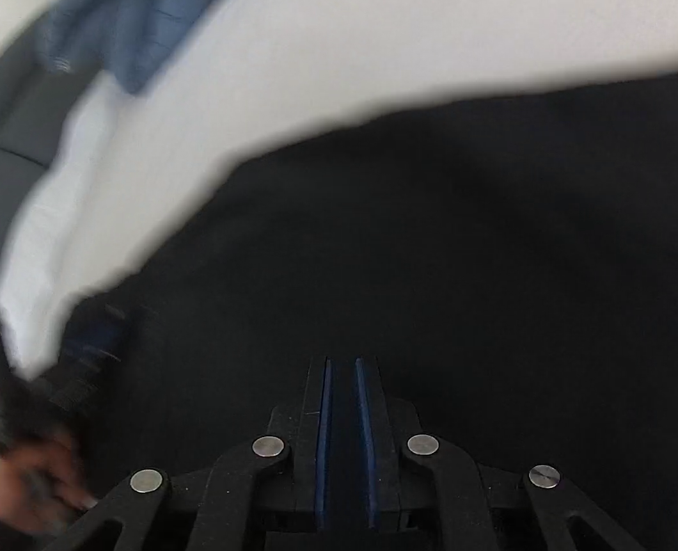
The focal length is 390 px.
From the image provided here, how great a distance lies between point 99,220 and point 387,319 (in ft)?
2.342

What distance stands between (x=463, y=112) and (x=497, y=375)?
13.0 centimetres

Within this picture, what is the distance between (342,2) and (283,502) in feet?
1.426

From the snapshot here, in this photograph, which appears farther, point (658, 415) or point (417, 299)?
point (417, 299)

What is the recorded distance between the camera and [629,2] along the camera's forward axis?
0.422 ft

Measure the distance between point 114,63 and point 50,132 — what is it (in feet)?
2.800

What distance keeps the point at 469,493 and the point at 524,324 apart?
0.085 m

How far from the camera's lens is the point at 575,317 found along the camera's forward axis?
0.123 meters

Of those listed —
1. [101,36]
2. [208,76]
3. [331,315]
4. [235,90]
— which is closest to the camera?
[331,315]

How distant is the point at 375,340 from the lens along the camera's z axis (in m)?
0.163

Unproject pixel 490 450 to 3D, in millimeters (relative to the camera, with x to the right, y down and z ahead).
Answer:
(53, 61, 120)

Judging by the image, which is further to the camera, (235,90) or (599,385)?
(235,90)

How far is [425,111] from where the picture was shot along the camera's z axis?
195 millimetres

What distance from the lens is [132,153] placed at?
0.691 m

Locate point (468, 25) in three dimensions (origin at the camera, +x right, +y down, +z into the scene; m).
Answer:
(0.083, -0.160, 0.206)

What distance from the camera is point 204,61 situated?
2.050 ft

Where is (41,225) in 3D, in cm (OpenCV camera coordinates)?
(-93.6, -15.2, 97.1)

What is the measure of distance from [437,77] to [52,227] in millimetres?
1194

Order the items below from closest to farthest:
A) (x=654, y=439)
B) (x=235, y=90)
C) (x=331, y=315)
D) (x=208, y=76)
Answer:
(x=654, y=439), (x=331, y=315), (x=235, y=90), (x=208, y=76)

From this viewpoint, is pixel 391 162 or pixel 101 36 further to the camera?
pixel 101 36

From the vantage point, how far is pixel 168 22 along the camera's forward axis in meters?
0.674

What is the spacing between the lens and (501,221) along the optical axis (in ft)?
0.499

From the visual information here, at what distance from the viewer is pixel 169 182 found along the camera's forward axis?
17.59 inches
